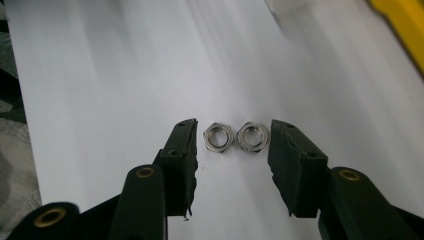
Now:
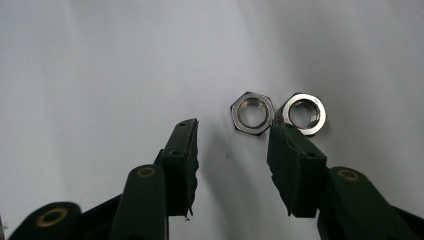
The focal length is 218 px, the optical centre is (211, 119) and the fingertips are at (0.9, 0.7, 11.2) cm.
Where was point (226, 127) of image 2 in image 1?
[202, 146]
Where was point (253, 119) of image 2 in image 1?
[220, 141]
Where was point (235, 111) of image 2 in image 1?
[206, 136]
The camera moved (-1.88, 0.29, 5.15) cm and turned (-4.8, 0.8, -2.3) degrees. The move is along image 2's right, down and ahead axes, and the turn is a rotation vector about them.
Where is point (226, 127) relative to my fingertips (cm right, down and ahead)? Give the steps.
Match in image 1: (202, 146)
Lens distortion: small
With the camera's turn undone = (202, 146) rotated by (4.8, -0.8, 2.3) degrees = (198, 127)
Parallax in x = 198 − 226 = -28 px
Pixels from centre = 198 − 211 = -13 px
Depth = (focal length × move right − pixels from centre × move ahead) / parallax = (218 × (-1.88) − (-13) × 5.15) / (-28) = (-409.84 − (-66.95)) / (-28) = -342.89 / (-28) = 12.2 cm
Right of the camera = (x − centre x) × depth / focal length = (226 − 211) × 12.2 / 218 = 0.8 cm
Down from the camera = (y − centre y) × depth / focal length = (127 − 119) × 12.2 / 218 = 0.4 cm
Offset = (right, down, depth) − fingertips = (0.8, 0.4, 12.2) − (0.9, 0.7, 11.2) = (-0.1, -0.3, 1.0) cm
Between the fingers? maybe
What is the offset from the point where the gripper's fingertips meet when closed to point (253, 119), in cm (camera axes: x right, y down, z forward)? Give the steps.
Match in image 1: (220, 141)
Lens distortion: small
With the camera's turn undone = (220, 141) rotated by (4.8, -0.8, 2.3) degrees = (216, 123)
Parallax in x = 216 − 253 = -37 px
Pixels from centre = 216 − 211 = 5 px
Depth = (focal length × move right − pixels from centre × move ahead) / parallax = (218 × (-1.88) − 5 × 5.15) / (-37) = (-409.84 − 25.75) / (-37) = -435.59 / (-37) = 11.8 cm
Right of the camera = (x − centre x) × depth / focal length = (253 − 211) × 11.8 / 218 = 2.3 cm
Down from the camera = (y − centre y) × depth / focal length = (119 − 119) × 11.8 / 218 = 0.0 cm
Offset = (right, down, depth) − fingertips = (2.3, 0.0, 11.8) − (0.9, 0.7, 11.2) = (1.4, -0.7, 0.6) cm
Between the fingers? maybe
